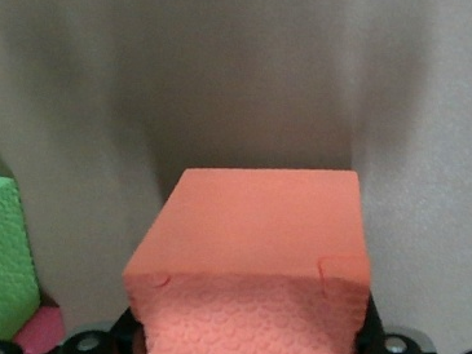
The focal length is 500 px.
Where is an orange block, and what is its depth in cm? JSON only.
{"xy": [248, 274], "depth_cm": 12.0}
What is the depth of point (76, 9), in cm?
16.9
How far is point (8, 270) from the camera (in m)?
0.19
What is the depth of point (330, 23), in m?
0.16
